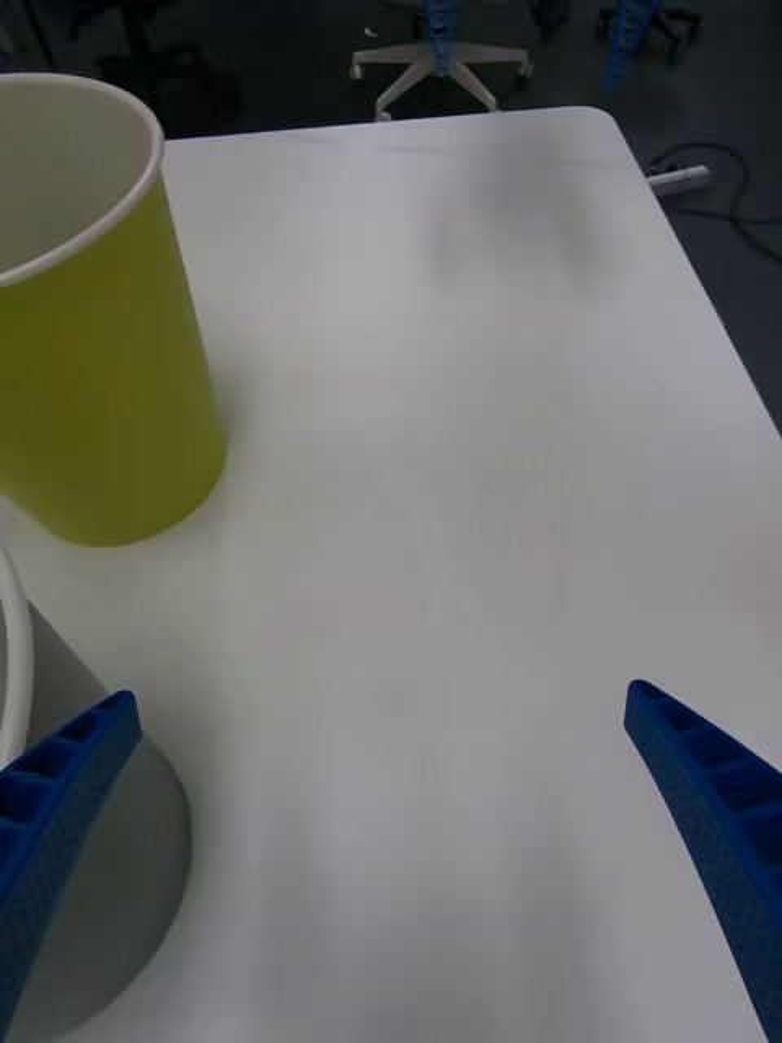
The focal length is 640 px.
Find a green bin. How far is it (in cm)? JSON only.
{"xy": [96, 357], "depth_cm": 32.2}
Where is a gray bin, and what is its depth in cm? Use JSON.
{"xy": [96, 880], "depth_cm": 24.1}
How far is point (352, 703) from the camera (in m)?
0.393
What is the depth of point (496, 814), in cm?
35.6
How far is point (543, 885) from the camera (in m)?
0.336
